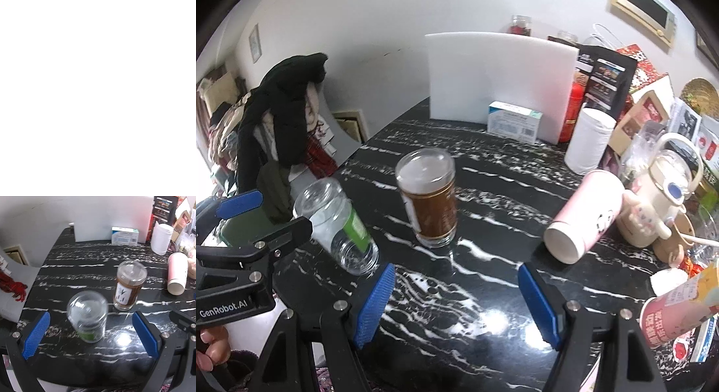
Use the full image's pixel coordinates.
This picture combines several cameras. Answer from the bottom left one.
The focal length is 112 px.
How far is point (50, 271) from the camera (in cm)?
41.0
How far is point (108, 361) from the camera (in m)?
0.199
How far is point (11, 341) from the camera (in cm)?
6.1
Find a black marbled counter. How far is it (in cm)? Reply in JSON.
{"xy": [84, 271], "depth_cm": 39.6}
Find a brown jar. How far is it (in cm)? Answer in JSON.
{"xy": [129, 286], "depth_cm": 20.8}
